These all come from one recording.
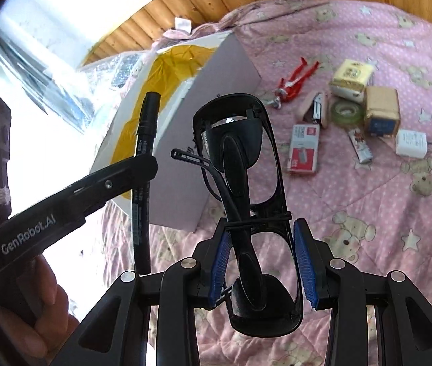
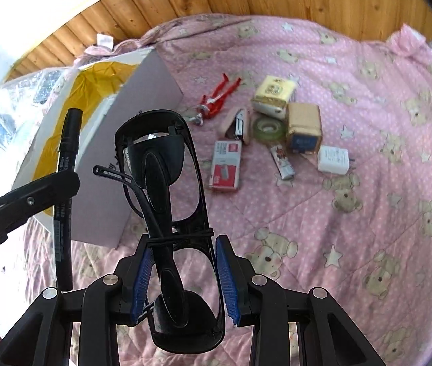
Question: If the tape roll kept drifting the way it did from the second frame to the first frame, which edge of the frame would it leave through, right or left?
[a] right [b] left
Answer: [a] right

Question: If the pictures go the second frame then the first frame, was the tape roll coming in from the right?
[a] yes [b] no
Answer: [b] no

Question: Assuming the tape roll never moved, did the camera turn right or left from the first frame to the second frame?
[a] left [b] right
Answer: [b] right

